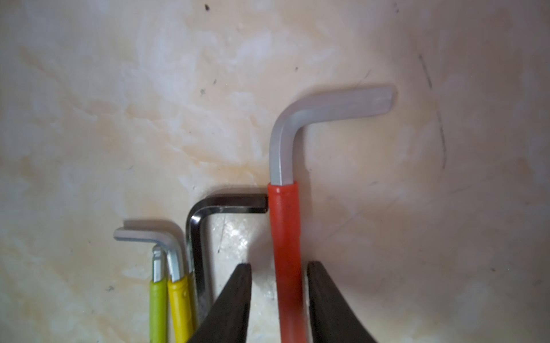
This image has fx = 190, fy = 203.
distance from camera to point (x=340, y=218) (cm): 9
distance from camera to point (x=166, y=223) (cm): 11
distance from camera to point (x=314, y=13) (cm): 9
